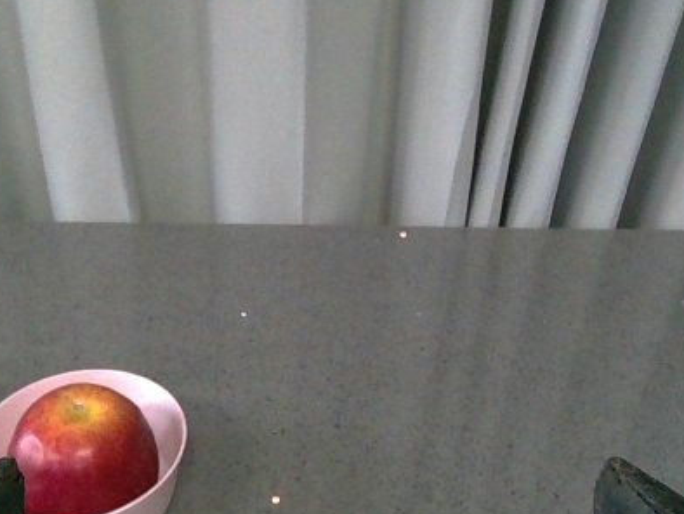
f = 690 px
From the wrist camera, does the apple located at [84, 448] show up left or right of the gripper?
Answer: Left
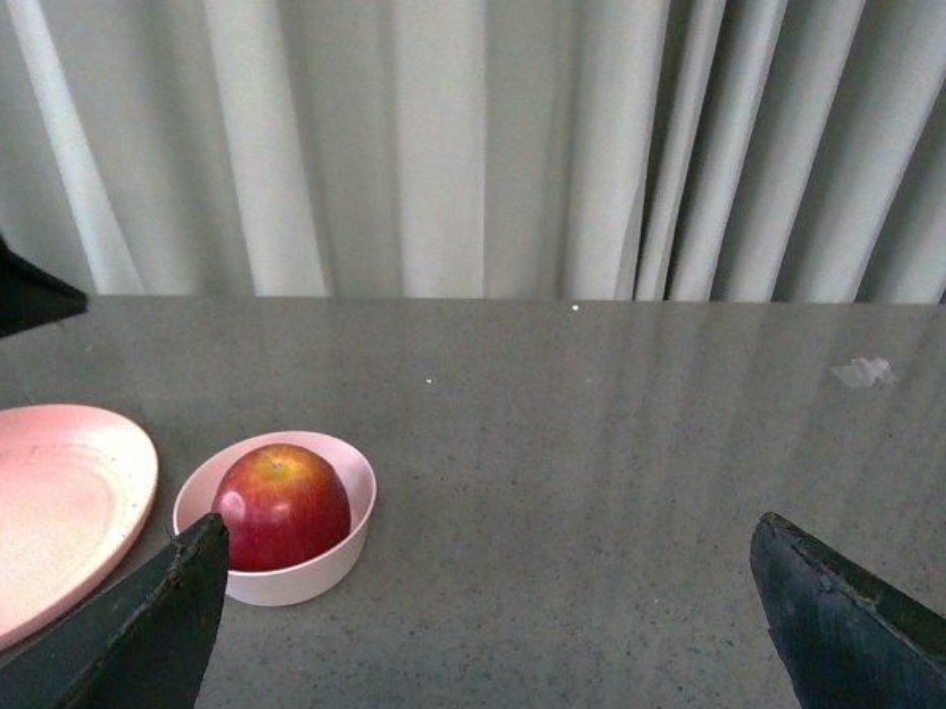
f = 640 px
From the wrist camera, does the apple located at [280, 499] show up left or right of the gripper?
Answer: Left
